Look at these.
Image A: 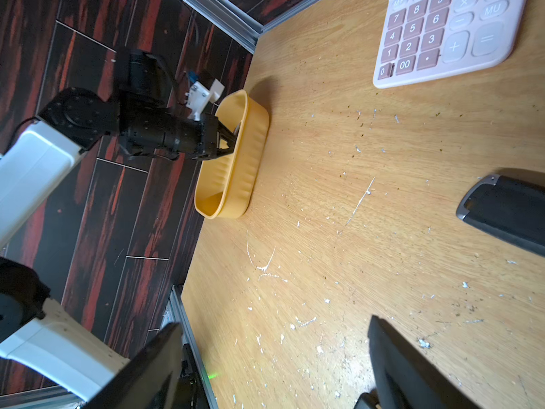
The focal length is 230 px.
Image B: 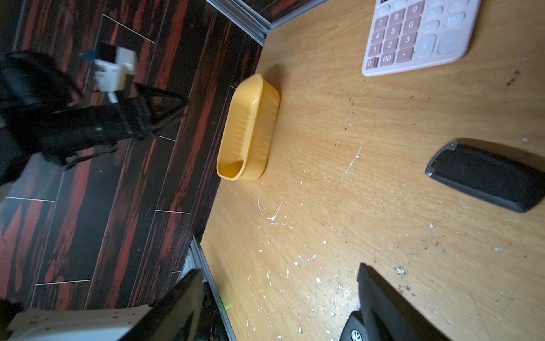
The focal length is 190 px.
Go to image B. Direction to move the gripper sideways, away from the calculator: left.
